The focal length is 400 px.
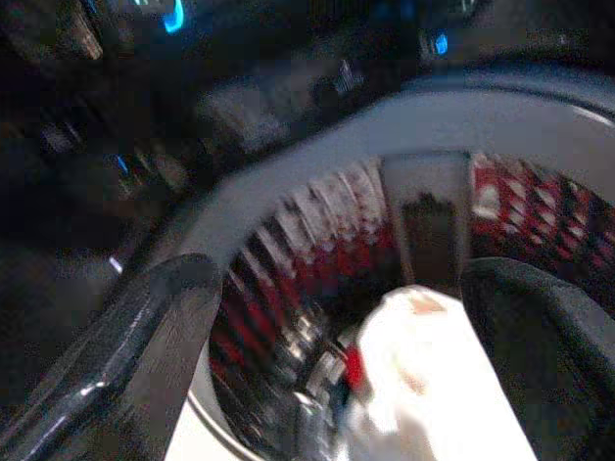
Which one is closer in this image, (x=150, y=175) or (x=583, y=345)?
(x=583, y=345)

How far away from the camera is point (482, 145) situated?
46.8cm

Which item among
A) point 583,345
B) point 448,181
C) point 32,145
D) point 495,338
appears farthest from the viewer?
point 448,181

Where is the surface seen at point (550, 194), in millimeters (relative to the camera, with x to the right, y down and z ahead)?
(275, -41, 445)

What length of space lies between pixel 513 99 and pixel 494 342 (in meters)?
0.399

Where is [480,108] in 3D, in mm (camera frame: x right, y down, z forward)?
(191, -135, 436)

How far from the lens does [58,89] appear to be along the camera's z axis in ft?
0.958

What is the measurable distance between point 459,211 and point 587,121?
0.668ft

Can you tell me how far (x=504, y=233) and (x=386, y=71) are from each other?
0.274m

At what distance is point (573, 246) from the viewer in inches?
17.90

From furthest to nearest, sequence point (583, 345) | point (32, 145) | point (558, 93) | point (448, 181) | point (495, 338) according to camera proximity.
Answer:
point (448, 181)
point (558, 93)
point (32, 145)
point (495, 338)
point (583, 345)

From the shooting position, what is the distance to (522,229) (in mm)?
506

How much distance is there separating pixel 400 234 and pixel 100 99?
1.488 ft

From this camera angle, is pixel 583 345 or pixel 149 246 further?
pixel 149 246

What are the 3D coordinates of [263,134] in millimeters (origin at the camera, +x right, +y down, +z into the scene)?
(-44, -98, 409)

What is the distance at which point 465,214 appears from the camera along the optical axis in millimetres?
551

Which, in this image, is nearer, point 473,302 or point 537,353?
point 537,353

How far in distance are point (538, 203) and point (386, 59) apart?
24.7cm

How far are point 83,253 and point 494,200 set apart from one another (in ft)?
1.526

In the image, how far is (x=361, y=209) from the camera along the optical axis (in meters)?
0.588

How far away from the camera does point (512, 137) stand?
1.437ft

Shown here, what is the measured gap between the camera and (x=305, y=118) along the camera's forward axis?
41.6 cm

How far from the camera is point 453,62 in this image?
1.342ft
